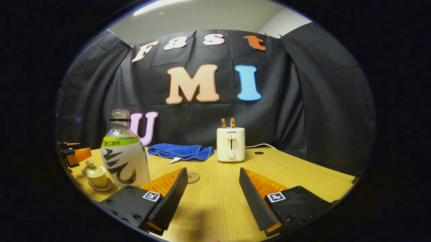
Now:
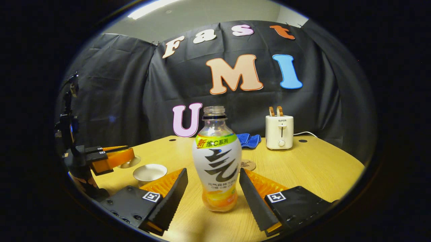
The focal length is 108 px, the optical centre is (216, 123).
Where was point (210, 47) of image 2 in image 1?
[177, 54]
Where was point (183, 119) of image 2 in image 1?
[138, 127]
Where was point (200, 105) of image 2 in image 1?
[155, 114]
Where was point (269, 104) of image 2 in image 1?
[224, 116]
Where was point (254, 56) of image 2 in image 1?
[215, 66]
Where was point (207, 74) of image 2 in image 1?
[166, 82]
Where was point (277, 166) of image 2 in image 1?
[223, 180]
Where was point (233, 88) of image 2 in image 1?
[189, 99]
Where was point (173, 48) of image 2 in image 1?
[144, 53]
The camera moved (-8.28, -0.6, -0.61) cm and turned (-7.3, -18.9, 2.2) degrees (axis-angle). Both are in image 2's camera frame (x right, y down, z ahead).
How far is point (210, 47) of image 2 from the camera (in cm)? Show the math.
In image 1: (177, 54)
Lens distortion: too large to triangulate
Depth ≈ 72.4 cm
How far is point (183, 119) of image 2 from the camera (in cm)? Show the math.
In image 1: (138, 127)
Lens distortion: too large to triangulate
Depth ≈ 87.4 cm
